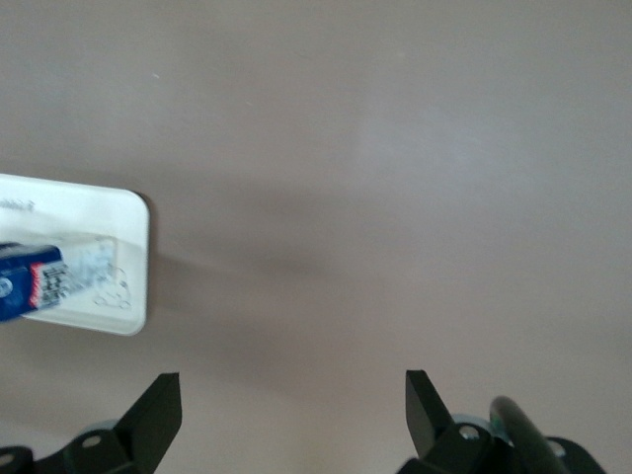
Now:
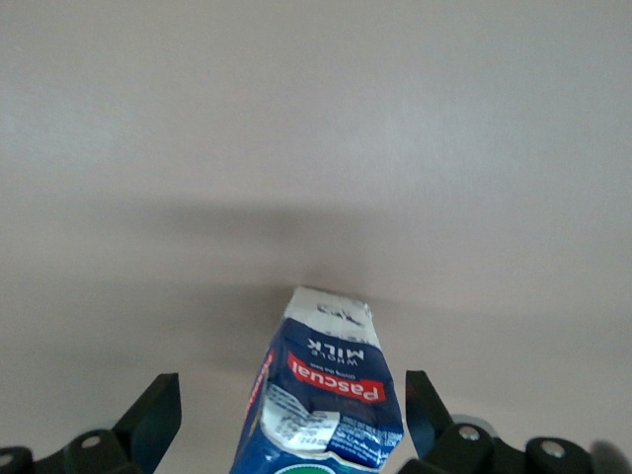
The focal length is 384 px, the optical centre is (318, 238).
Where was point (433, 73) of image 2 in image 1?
[545, 155]
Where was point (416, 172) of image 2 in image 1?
[522, 221]
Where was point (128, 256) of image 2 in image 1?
[305, 255]
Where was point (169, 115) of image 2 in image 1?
[352, 161]
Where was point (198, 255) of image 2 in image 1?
[357, 260]
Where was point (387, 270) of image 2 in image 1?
[490, 286]
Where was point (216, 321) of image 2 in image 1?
[361, 307]
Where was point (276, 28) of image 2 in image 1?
[440, 111]
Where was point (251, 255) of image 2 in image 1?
[395, 264]
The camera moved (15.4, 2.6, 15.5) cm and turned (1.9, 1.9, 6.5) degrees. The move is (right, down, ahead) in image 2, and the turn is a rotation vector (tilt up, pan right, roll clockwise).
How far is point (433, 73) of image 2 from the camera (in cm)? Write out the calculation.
Match in image 1: (545, 155)
Lens distortion: small
Corrected for the turn = (545, 155) rotated by (-1.9, -1.9, -6.5) degrees = (517, 146)
Parallax in x = 517 − 433 = 84 px
Pixels from centre = 517 − 318 = 199 px
Depth = (focal length × move right − pixels from centre × move ahead) / parallax = (384 × 15.4 − 199 × 15.5) / 84 = (5913.6 − 3084.5) / 84 = 2829.1 / 84 = 33.7 cm
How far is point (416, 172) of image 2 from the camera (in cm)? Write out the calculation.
Match in image 1: (522, 221)
Lens distortion: small
Corrected for the turn = (522, 221) rotated by (-1.9, -1.9, -6.5) degrees = (503, 212)
Parallax in x = 503 − 416 = 87 px
Pixels from centre = 503 − 318 = 185 px
Depth = (focal length × move right − pixels from centre × move ahead) / parallax = (384 × 15.4 − 185 × 15.5) / 87 = (5913.6 − 2867.5) / 87 = 3046.1 / 87 = 35.0 cm
